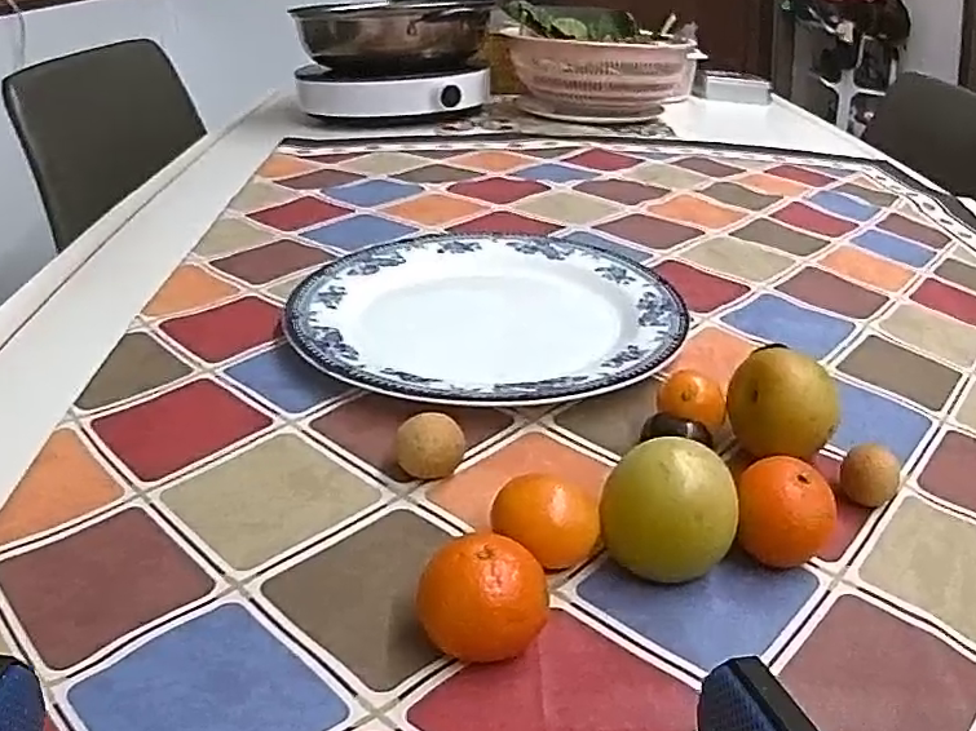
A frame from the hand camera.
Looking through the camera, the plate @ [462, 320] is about 0.431 meters away.
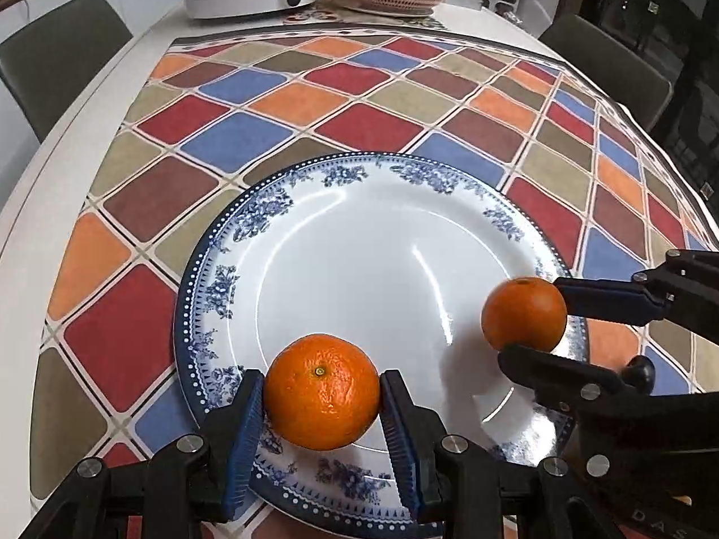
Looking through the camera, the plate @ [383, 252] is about 0.188 meters away.
